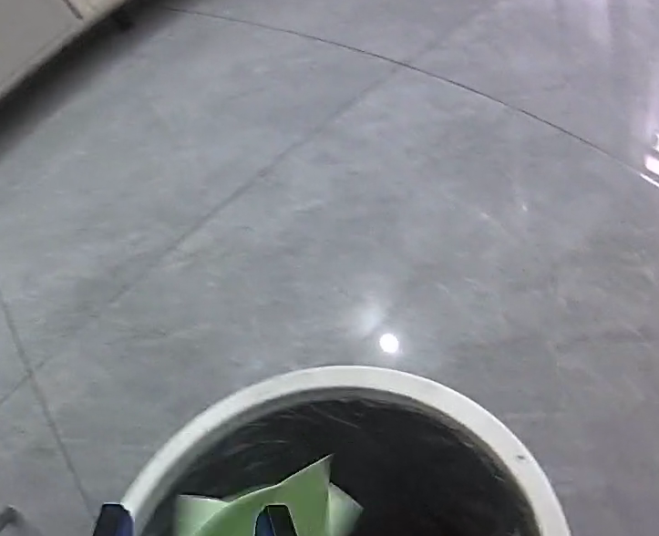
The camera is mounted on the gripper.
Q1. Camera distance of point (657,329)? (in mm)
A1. 523 millimetres

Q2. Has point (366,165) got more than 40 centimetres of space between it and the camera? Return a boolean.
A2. true

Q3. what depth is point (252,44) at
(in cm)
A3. 115.3 centimetres

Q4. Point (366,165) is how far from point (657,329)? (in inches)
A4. 17.4 inches

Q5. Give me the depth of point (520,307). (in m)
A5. 0.586 metres

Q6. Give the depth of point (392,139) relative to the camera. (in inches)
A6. 32.0 inches

